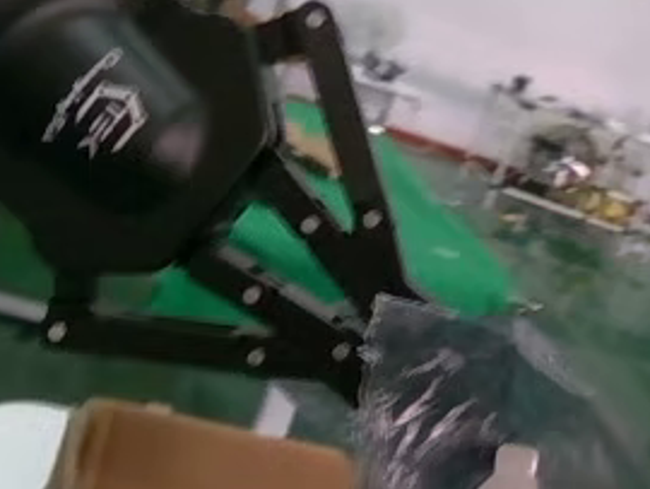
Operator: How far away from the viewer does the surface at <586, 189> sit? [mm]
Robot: Roughly 6094 millimeters.
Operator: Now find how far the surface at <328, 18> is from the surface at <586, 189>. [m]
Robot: Estimated: 6.11 meters.
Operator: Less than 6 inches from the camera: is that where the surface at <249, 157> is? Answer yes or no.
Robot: no
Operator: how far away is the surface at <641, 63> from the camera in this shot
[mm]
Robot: I'd estimate 6286 millimeters.
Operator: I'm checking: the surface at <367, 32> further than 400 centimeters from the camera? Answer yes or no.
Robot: yes
